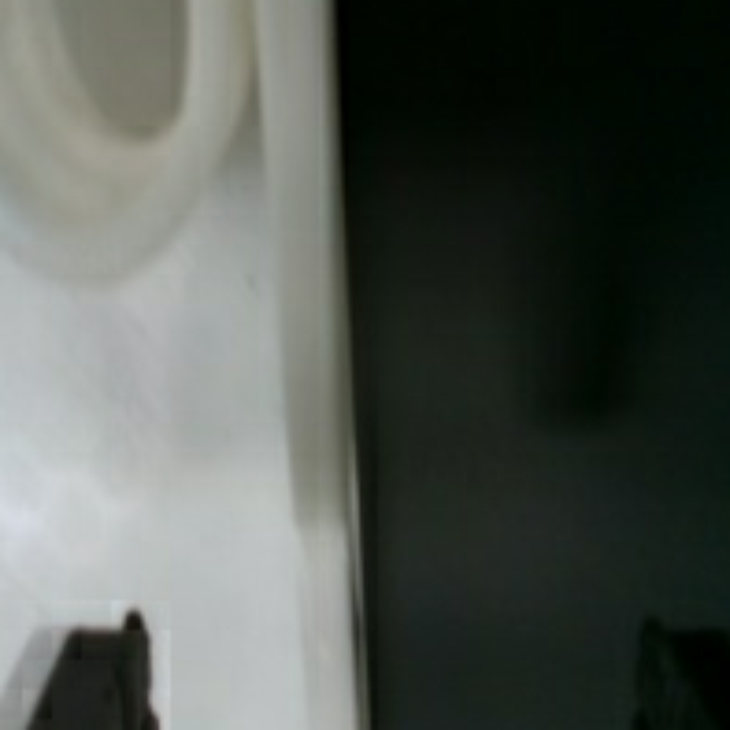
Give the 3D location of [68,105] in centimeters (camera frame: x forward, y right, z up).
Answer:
(9.4, -4.8, 2.4)

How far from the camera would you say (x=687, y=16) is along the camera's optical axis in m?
0.09

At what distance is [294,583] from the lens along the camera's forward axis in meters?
0.12

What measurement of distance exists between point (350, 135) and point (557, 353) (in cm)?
3.8

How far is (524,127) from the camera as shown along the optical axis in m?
0.08

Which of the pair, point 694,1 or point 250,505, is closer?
point 694,1

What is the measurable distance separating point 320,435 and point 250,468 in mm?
16

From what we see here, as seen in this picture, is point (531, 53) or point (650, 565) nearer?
point (531, 53)

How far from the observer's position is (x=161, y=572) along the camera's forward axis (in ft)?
0.39

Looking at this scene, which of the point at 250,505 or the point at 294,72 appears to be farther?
the point at 250,505

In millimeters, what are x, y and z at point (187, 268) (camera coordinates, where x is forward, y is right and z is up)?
(104, -32, 10)

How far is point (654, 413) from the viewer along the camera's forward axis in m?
0.10

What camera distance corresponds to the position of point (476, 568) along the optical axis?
112mm

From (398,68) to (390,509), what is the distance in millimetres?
47

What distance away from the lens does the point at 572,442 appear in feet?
0.32

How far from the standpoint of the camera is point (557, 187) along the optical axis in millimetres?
86

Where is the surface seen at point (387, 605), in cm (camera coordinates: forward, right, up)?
(10.9, 0.4, -2.5)

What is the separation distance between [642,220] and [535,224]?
0.62 inches

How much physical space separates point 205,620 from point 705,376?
97mm

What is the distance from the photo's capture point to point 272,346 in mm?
108

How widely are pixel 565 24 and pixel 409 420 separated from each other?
0.04 meters
